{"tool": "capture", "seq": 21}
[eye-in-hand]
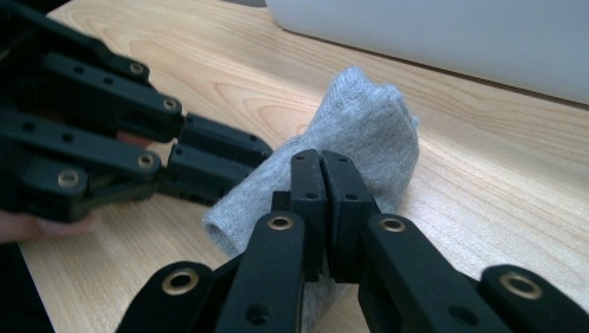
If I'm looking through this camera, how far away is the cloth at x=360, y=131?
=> 9 cm
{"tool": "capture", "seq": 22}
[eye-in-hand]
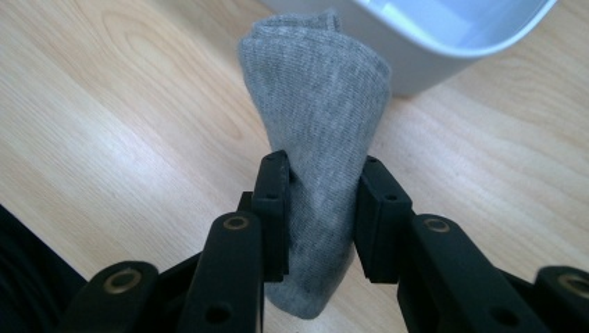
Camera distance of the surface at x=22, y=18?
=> 20 cm
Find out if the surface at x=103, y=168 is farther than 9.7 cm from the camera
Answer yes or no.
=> yes
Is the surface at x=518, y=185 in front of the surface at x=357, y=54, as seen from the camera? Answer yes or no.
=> no
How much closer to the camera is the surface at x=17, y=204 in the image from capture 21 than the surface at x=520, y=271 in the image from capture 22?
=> 10 cm
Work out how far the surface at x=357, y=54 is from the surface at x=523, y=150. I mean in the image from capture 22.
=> 18 cm
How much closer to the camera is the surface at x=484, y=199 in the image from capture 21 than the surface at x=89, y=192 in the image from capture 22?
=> 8 cm
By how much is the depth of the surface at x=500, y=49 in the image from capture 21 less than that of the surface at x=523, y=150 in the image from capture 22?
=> 6 cm
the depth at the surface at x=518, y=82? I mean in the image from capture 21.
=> 14 cm
